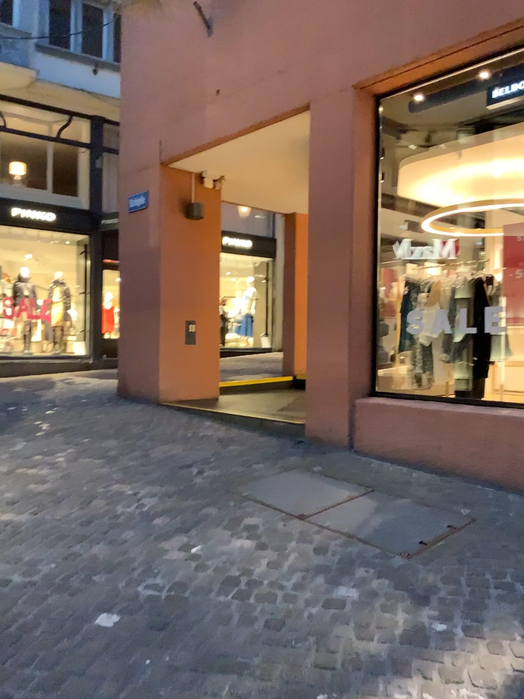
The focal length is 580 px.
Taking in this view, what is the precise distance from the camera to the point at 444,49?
4211 mm

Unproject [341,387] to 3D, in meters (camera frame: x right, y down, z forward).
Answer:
(0.67, 0.38, 4.86)

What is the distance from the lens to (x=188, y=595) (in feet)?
8.16

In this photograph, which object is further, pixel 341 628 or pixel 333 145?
pixel 333 145

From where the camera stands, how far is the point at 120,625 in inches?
89.2

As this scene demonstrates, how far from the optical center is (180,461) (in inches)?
177

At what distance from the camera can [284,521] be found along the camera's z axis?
130 inches

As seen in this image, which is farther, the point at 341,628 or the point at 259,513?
the point at 259,513

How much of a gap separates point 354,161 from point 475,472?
2635 mm

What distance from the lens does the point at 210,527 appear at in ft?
10.6

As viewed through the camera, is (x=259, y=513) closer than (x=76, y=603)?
No

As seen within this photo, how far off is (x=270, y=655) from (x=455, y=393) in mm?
3254

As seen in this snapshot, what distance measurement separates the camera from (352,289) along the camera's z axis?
15.8 feet

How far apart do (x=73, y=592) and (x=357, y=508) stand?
1.70 m

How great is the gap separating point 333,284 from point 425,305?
0.80 meters

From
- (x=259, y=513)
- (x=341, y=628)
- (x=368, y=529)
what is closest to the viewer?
(x=341, y=628)

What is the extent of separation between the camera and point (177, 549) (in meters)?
2.96

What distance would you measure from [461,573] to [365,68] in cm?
386

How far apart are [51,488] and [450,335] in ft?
10.7

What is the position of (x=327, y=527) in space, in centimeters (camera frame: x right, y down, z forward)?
(37, 103, 321)

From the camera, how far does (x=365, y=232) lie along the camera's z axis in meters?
4.81

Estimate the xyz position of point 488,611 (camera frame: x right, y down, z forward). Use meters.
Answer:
(0.92, 1.08, 2.33)

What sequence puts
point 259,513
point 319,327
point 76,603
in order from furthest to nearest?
point 319,327 → point 259,513 → point 76,603
